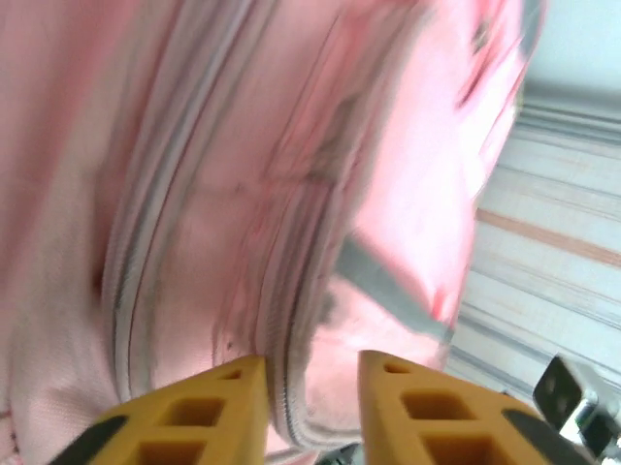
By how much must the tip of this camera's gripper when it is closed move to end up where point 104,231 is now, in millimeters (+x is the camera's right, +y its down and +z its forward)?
(-52, -34, 1)

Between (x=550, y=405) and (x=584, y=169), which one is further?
(x=584, y=169)

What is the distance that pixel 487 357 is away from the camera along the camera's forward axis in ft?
2.525

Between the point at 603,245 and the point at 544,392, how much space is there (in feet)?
1.979

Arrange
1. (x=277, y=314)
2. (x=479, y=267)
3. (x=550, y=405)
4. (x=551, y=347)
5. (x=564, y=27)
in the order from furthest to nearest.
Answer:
(x=479, y=267), (x=551, y=347), (x=564, y=27), (x=550, y=405), (x=277, y=314)

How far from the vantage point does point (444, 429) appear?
2.31 inches

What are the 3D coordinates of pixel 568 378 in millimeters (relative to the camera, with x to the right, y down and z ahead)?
(175, 99, 250)

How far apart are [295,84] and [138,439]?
8.5 cm

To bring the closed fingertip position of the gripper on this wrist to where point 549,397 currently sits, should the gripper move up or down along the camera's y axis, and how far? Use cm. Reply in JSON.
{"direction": "down", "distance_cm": 8.4}

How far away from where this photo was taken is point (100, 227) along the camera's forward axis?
9.4 centimetres

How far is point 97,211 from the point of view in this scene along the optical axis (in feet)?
0.307

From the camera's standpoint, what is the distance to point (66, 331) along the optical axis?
9.6 centimetres

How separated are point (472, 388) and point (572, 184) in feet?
2.838

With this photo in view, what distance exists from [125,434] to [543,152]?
3.048ft

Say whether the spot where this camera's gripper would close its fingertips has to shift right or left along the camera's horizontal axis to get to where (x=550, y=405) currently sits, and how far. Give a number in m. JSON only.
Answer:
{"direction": "right", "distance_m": 0.169}

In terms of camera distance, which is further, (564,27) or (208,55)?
(564,27)

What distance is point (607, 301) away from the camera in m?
0.695

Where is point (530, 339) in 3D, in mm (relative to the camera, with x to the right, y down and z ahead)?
(442, 217, 740)

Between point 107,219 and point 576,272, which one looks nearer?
point 107,219

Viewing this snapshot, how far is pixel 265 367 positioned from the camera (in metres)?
0.086

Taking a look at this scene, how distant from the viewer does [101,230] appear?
3.71 inches

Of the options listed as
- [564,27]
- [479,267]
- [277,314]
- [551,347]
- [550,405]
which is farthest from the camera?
[479,267]

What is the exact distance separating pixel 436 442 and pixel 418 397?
0.013 meters

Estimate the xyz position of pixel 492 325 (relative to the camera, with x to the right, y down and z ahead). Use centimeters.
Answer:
(38.5, 19.7, 77.8)

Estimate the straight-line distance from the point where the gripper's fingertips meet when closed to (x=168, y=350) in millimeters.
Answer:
37

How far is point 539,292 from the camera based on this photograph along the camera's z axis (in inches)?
29.54

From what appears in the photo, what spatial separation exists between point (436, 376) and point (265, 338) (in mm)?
37
